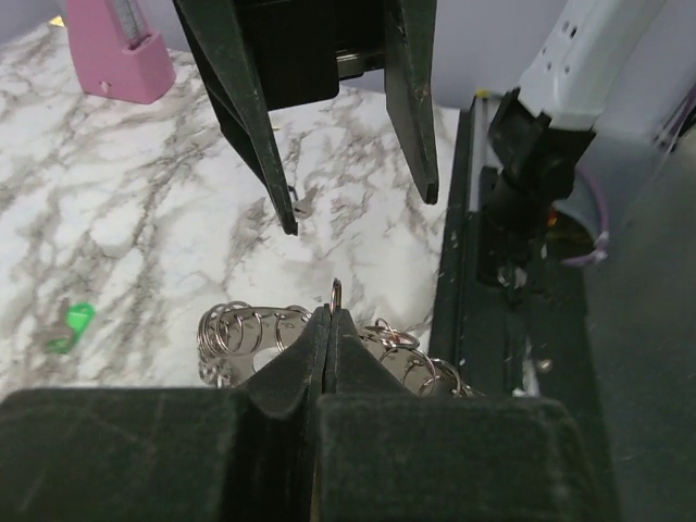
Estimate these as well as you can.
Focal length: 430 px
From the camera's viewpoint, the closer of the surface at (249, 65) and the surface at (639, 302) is the surface at (249, 65).
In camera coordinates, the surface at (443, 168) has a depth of 56.2 centimetres.
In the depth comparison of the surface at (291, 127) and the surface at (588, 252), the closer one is the surface at (588, 252).
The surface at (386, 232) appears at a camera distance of 47.1 centimetres.
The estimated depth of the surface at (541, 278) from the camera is 44.1 centimetres.
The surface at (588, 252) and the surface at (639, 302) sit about 7.5 centimetres from each other.
